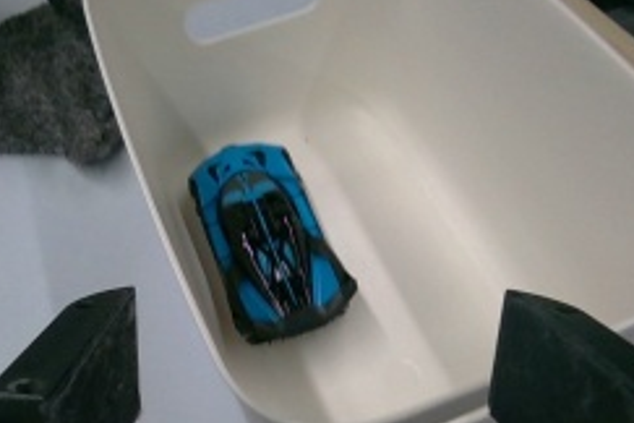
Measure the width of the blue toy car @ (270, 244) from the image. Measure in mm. About 64 millimetres, judging by the image.
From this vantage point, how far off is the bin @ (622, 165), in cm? Approximately 23.0 centimetres.
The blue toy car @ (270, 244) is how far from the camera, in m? That's 0.320 metres.
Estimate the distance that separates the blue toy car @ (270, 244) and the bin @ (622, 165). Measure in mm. About 170 millimetres.
